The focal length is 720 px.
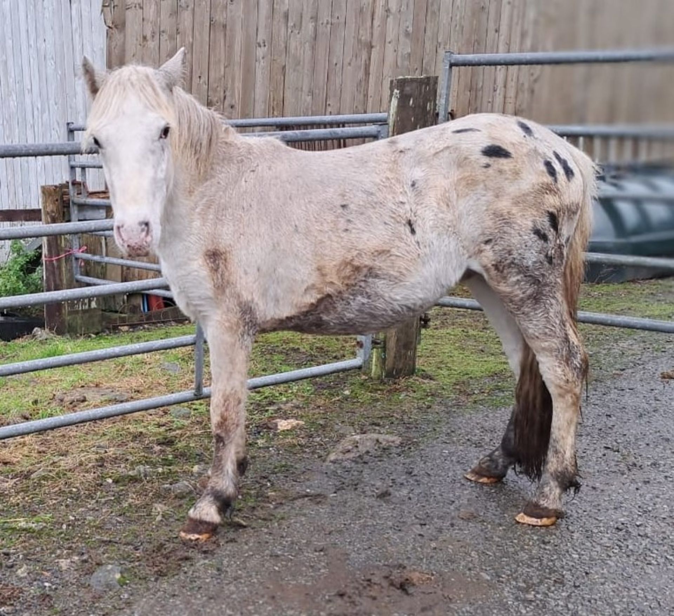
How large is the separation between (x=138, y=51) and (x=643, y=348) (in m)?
5.41

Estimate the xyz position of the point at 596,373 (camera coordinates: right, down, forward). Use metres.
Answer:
(1.93, 0.48, 5.33)

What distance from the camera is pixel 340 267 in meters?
3.19

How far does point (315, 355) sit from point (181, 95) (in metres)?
2.93

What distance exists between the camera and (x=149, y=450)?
399 cm

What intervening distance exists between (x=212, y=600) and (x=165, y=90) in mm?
2019

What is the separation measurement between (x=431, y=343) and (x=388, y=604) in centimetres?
354

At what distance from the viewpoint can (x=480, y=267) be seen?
128 inches

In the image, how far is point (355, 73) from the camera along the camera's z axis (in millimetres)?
7527

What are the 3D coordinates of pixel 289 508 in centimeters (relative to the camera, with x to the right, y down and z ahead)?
(-22, 95, 340)

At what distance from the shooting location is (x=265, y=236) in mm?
3178

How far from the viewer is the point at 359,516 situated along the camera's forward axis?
11.0ft

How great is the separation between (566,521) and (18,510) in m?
2.52

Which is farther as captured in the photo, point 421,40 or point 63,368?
point 421,40

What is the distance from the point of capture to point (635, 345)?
19.7 ft

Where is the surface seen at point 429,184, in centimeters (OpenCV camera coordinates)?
(41, -55, 321)

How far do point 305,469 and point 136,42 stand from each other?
5.03 meters

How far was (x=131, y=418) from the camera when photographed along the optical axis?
176 inches

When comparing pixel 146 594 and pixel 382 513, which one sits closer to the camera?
pixel 146 594

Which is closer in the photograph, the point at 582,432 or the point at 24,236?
the point at 24,236

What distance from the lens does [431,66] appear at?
295 inches

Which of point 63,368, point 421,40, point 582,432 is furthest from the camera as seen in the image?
point 421,40

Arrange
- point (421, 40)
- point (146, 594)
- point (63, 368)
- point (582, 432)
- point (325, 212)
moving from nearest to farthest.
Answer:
point (146, 594) < point (325, 212) < point (582, 432) < point (63, 368) < point (421, 40)
